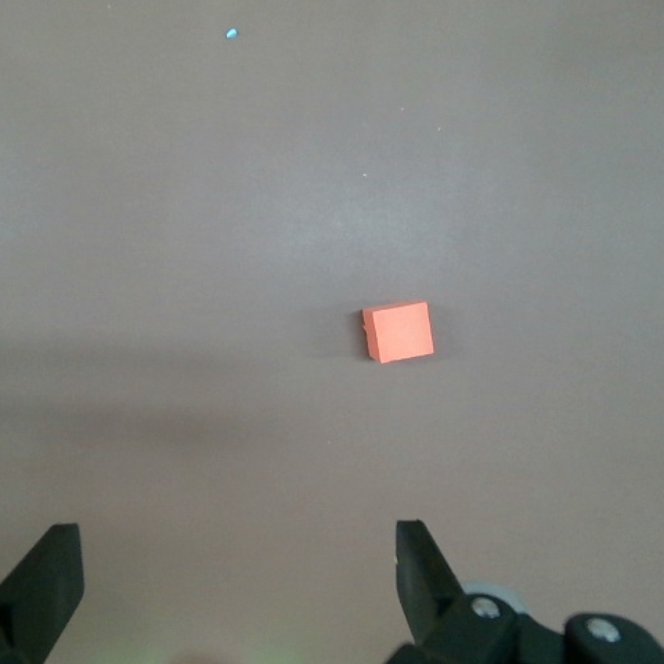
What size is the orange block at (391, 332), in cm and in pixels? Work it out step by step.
Physical span: about 7.2 cm
Opposite edges: (367, 336), (431, 326)
Span in the image = sqrt((431 - 367)^2 + (336 - 326)^2) = 65 px
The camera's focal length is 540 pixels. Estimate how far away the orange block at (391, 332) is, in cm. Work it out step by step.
Depth = focal length * physical span / span in the image = 540 * 7.2 / 65 = 59.8 cm
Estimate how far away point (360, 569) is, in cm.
68.8
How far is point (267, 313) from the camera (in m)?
0.649
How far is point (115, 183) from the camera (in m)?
0.627
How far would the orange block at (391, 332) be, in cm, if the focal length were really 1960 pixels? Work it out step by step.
Depth = focal length * physical span / span in the image = 1960 * 7.2 / 65 = 217.1 cm
